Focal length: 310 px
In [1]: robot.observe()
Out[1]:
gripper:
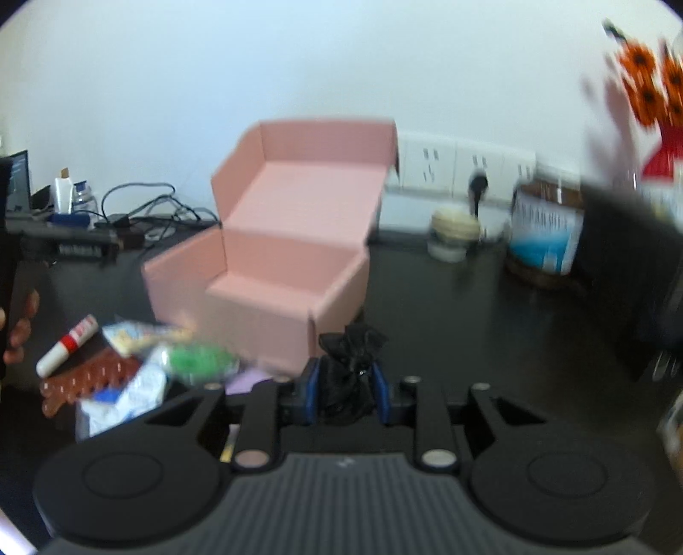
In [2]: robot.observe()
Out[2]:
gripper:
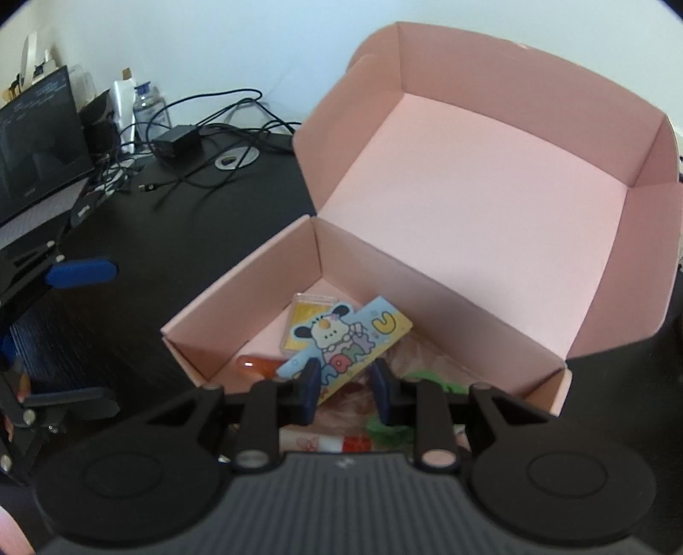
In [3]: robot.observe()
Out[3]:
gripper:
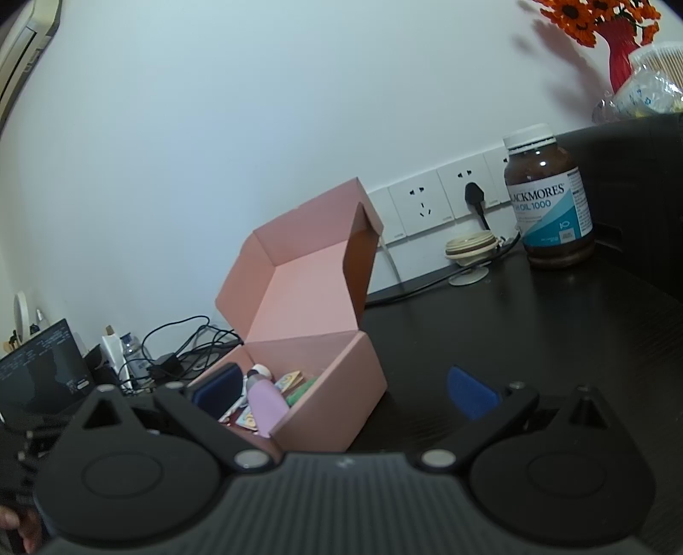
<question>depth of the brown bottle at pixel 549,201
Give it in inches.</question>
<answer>11.1 in</answer>
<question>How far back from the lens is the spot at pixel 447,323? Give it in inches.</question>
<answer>12.9 in</answer>
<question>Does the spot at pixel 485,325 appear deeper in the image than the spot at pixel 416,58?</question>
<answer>no</answer>
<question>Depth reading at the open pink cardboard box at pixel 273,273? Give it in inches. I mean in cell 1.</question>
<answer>12.9 in</answer>
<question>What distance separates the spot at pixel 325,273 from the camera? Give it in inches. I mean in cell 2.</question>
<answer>9.0 in</answer>
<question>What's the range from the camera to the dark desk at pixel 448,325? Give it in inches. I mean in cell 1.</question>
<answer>11.4 in</answer>
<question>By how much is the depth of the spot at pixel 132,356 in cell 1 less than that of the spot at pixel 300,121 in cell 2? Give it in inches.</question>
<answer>8.2 in</answer>
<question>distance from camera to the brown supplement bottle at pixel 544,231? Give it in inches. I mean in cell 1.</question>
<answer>12.9 in</answer>
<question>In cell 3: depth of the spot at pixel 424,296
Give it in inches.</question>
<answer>16.9 in</answer>
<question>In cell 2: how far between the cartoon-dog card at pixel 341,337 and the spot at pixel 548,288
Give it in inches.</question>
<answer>4.5 in</answer>
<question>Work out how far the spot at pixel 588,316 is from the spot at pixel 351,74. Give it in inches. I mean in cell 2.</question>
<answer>7.2 in</answer>
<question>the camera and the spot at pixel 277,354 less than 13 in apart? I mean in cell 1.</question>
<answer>yes</answer>
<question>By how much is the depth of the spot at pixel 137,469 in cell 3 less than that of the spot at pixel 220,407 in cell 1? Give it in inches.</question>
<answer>1.5 in</answer>
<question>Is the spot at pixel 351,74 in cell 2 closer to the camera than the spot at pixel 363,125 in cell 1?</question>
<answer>yes</answer>
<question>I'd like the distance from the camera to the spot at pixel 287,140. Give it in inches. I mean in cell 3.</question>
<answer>20.1 in</answer>
